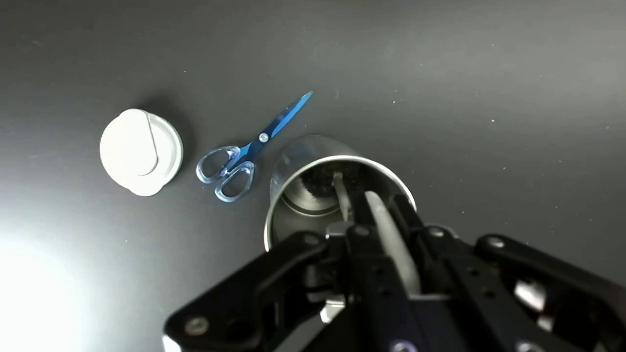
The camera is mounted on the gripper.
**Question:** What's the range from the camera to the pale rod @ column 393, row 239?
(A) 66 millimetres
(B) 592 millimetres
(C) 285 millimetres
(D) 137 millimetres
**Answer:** D

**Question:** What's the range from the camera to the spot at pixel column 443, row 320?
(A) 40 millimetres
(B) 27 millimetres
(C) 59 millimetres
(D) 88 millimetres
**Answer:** D

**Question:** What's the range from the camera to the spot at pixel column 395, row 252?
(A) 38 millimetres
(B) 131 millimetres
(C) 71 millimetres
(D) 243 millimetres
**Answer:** B

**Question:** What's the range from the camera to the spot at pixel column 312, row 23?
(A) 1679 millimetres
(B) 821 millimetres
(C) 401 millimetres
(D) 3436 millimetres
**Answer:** C

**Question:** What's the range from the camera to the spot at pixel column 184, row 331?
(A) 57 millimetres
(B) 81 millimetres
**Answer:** B

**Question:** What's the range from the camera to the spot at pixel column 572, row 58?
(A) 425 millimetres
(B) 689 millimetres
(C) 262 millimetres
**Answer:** A

